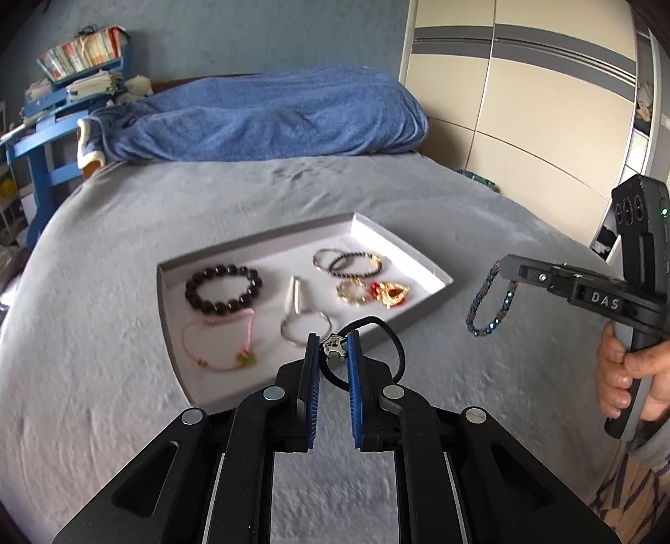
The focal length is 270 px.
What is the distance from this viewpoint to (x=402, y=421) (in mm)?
65

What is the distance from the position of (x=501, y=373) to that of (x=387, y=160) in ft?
2.856

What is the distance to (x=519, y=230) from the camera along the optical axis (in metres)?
0.545

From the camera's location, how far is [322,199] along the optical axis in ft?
1.772

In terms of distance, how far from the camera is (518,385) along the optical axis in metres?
0.212

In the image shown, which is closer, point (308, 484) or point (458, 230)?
point (308, 484)

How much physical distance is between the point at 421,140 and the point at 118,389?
1188mm

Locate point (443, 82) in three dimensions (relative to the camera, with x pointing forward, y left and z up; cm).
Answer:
(136.1, -72.3, 127.0)

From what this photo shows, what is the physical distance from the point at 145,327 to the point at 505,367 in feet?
1.268

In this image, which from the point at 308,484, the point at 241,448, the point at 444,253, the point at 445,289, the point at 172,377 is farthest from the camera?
the point at 444,253

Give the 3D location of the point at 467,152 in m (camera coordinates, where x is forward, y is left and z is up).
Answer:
(1.384, -0.806, 0.731)

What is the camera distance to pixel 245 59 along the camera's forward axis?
1.193 metres

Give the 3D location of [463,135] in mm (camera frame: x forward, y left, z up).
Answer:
(1369, -792, 850)

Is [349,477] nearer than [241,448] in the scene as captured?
No

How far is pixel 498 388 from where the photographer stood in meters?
0.212

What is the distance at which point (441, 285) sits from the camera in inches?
11.97

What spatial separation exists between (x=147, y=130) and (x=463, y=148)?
5.374 feet

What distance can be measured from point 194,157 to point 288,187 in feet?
1.549

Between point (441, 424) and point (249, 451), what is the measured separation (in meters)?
0.055

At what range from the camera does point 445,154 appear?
154.3 cm

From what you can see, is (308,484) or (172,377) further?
(172,377)

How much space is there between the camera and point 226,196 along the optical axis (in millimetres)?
501

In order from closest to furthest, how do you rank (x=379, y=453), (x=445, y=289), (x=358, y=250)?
(x=379, y=453) → (x=445, y=289) → (x=358, y=250)
